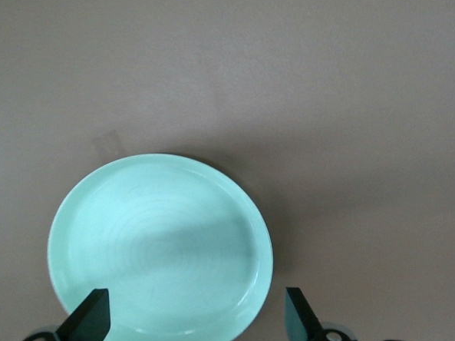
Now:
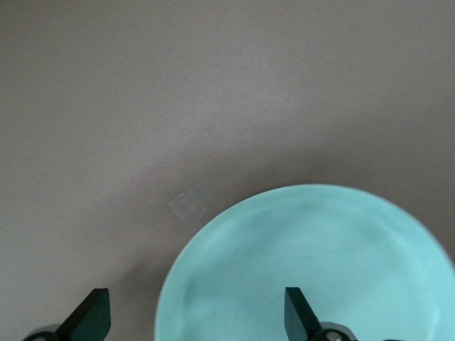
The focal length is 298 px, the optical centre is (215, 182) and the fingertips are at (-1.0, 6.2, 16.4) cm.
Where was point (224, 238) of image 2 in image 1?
[124, 178]
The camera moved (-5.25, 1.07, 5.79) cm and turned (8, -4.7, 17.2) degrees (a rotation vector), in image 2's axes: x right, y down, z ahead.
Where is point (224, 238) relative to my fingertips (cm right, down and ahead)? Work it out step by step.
Same point in image 1: (124, 178)
Lens distortion: small
Corrected for the turn = (124, 178) rotated by (-8, 4.7, -17.2) degrees = (158, 242)
Shift in x = 158 - 224 = -66 px
Pixels from centre = 158 - 215 = -57 px
Depth = (focal length · move right - pixels from centre · move ahead) / shift = (298 · (-5.25) - (-57) · 5.79) / (-66) = (-1564.5 - (-330.03)) / (-66) = -1234.47 / (-66) = 18.7 cm
Right of the camera = (x - centre x) · depth / focal length = (224 - 215) · 18.7 / 298 = 0.6 cm
Down from the camera = (y - centre y) · depth / focal length = (238 - 182) · 18.7 / 298 = 3.5 cm
From the fingertips = (right, down, depth) - fingertips = (0.6, 3.5, 18.7) - (-1.0, 6.2, 16.4) = (1.6, -2.7, 2.3) cm
Is that point where the fingertips would close? no
